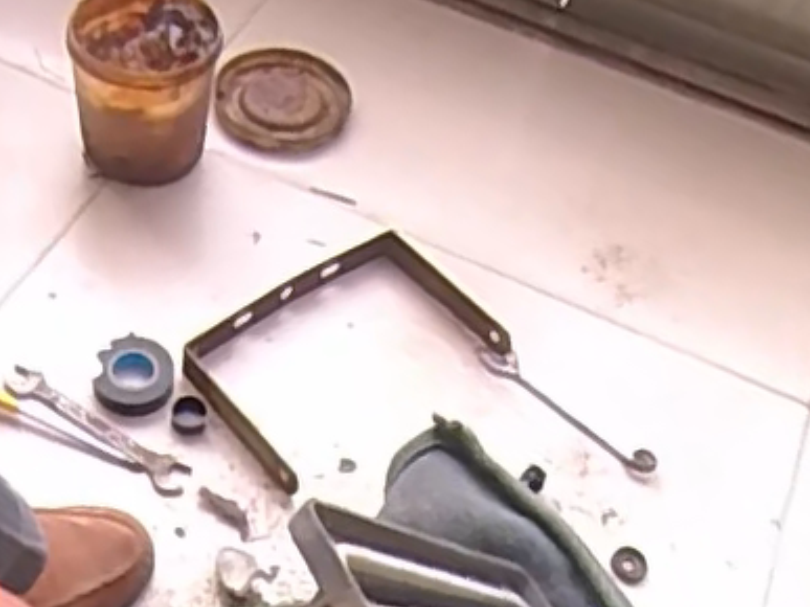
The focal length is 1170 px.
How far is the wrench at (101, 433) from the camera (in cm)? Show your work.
Opposite edges: (12, 375), (183, 485)
Actual span across the line of sight ≈ 14.8 cm
Span in the image = √((183 - 12)² + (485 - 375)²) = 203 px
Depth = focal length × actual span / span in the image = 1170 × 14.8 / 203 = 85.3 cm
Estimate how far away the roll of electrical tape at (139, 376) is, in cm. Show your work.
Opposite edges: (132, 333), (132, 419)
Actual span across the line of sight ≈ 6.4 cm
Span in the image = 419 - 333 = 86 px
Depth = focal length × actual span / span in the image = 1170 × 6.4 / 86 = 87.1 cm
